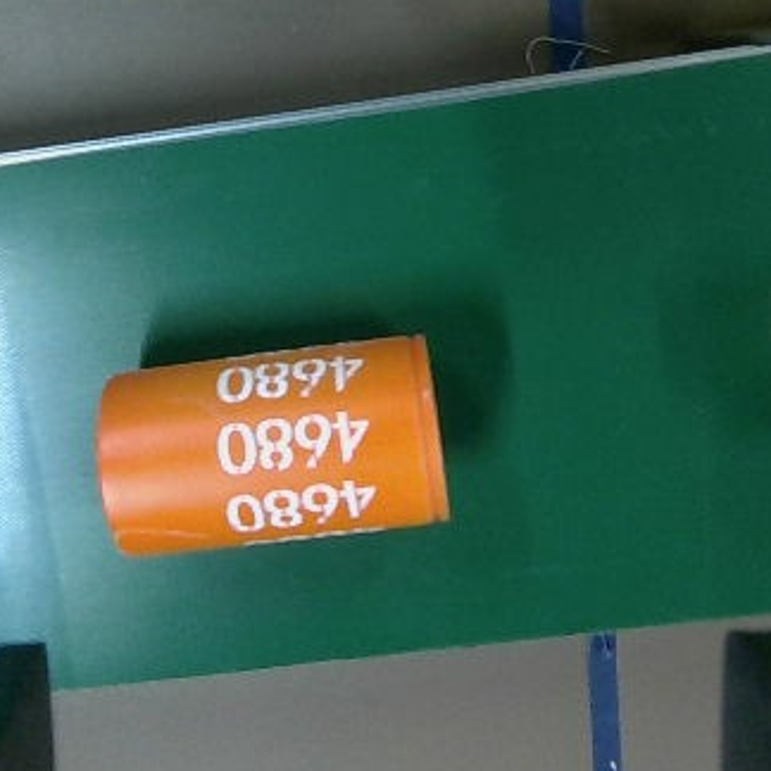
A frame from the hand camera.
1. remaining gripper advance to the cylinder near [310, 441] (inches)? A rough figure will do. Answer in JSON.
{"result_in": 4}
